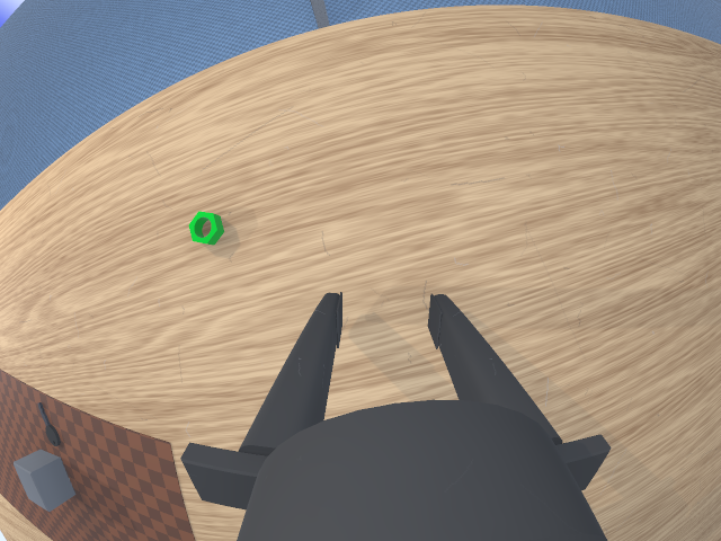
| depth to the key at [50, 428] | 17 cm |
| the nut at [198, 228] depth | 16 cm |
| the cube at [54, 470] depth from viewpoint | 16 cm |
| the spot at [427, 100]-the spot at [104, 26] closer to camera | the spot at [427, 100] |
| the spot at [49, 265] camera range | 17 cm |
